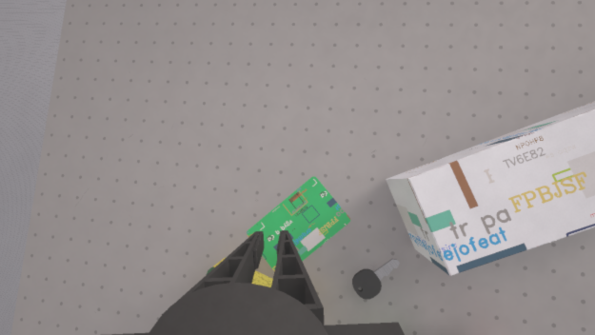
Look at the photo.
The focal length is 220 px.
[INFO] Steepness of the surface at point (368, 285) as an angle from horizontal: 0 degrees
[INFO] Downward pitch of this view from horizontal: 82 degrees
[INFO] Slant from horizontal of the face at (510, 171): 0 degrees
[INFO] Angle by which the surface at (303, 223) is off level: 0 degrees
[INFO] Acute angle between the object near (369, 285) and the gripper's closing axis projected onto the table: 34 degrees
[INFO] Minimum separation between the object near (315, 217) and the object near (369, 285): 0.04 m
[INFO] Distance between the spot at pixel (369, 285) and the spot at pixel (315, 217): 0.07 m
